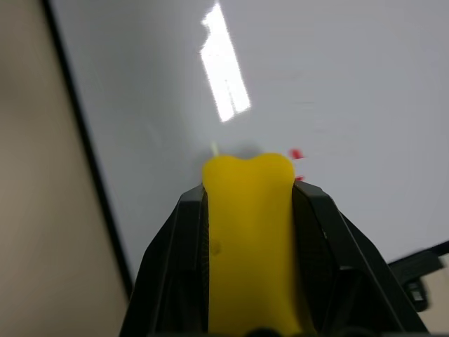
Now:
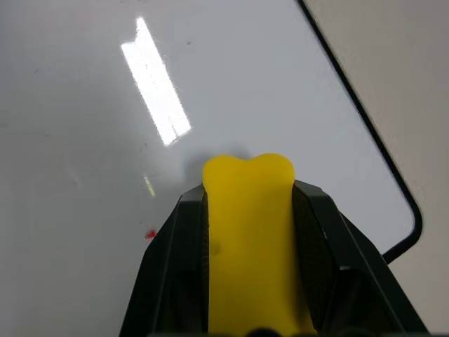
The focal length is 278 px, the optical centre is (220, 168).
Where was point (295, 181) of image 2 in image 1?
on the gripper
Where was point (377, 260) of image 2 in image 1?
on the gripper
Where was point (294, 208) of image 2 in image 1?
on the gripper
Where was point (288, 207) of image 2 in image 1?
moved
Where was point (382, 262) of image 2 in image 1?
on the gripper
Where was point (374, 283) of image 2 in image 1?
on the gripper
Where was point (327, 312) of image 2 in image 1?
on the gripper
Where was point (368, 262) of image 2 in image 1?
on the gripper
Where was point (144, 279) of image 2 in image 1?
on the gripper
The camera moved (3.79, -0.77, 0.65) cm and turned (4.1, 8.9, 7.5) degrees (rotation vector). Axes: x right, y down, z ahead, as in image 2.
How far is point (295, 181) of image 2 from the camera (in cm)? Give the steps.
In image 1: it moves with the camera, so can't triangulate
Depth ≈ 9.3 cm
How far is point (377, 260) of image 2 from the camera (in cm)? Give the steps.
In image 1: it moves with the camera, so can't triangulate
Depth ≈ 6.4 cm
